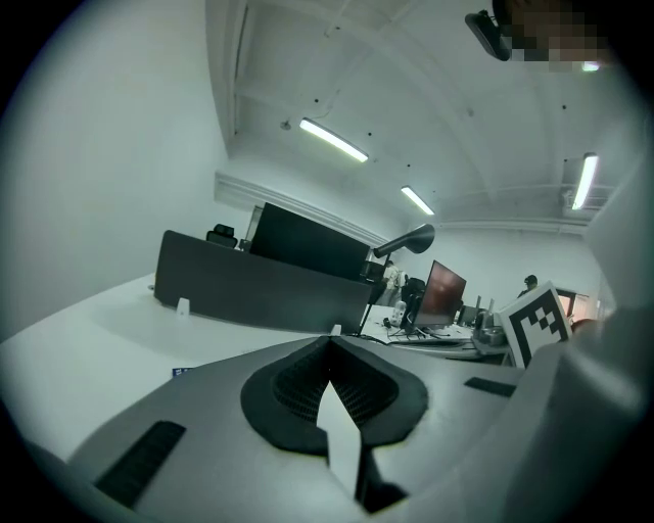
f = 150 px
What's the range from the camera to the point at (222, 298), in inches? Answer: Roughly 17.0 in from the viewpoint.
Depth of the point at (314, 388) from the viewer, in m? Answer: 0.082 m from the camera.
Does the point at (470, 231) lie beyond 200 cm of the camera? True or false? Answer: True.
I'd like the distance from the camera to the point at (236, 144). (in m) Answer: Approximately 2.554 m.
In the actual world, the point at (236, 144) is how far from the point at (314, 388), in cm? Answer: My estimate is 406.7 cm.
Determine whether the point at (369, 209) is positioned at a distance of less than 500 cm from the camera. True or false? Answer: True.
